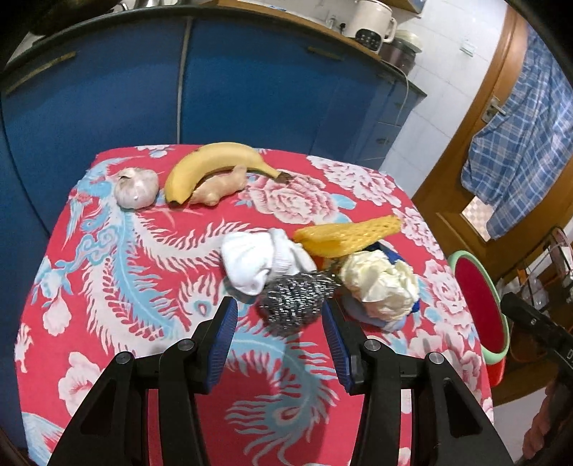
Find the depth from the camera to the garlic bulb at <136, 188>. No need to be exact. 19cm
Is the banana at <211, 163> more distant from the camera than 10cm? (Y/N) Y
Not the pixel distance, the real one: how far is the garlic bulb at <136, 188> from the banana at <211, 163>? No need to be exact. 10cm
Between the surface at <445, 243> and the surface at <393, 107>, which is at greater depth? The surface at <445, 243>
